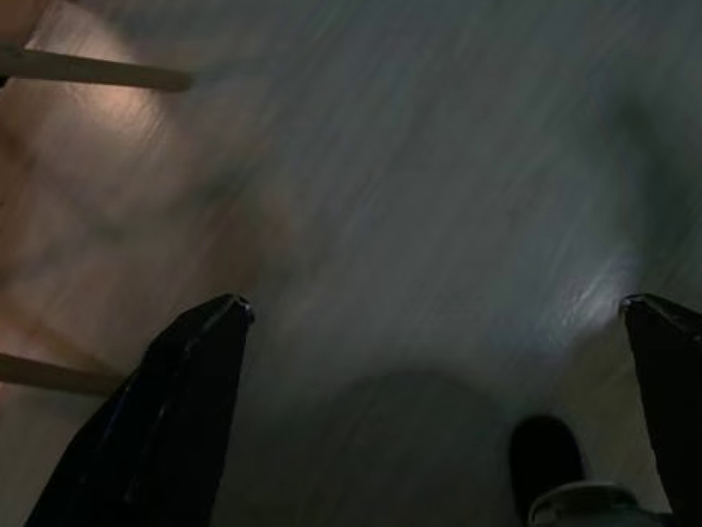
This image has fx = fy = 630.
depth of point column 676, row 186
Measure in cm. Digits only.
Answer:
60.1
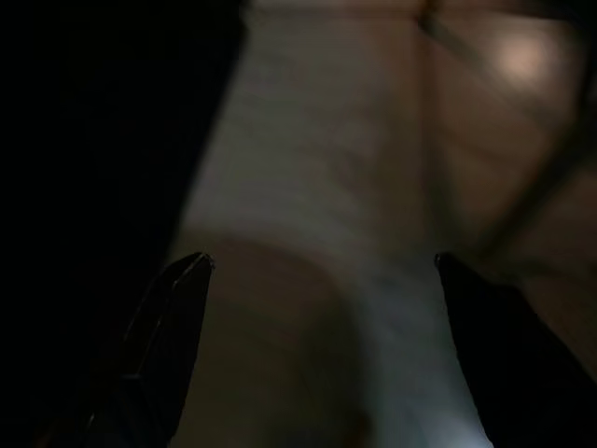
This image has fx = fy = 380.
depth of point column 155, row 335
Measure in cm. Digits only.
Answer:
7.4
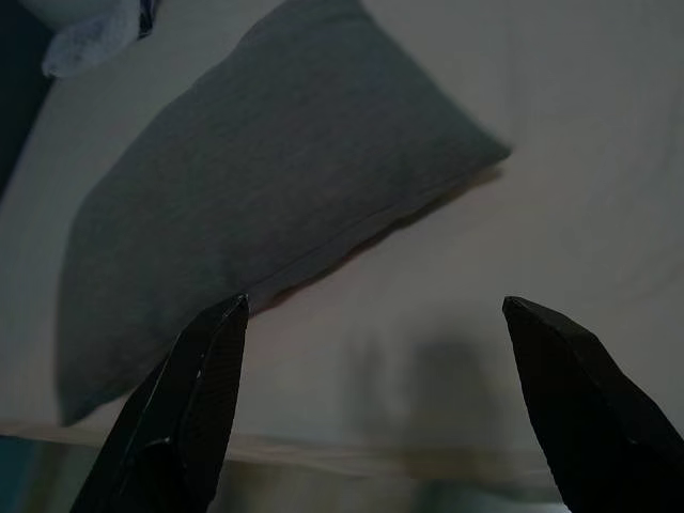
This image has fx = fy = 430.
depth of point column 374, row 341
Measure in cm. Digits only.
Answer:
32.7
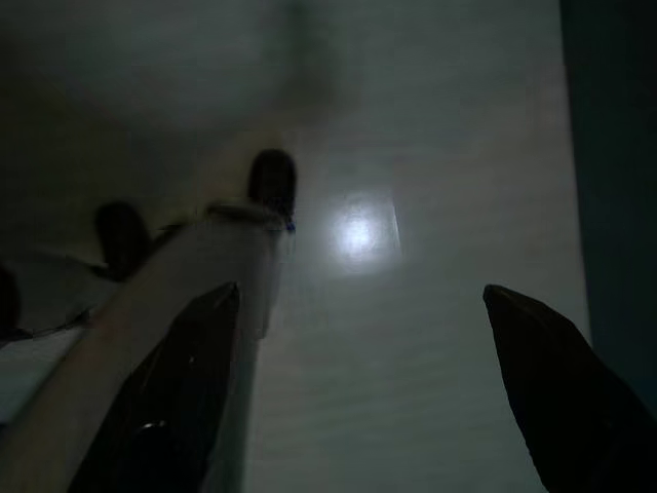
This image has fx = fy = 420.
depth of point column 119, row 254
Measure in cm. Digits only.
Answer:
63.0
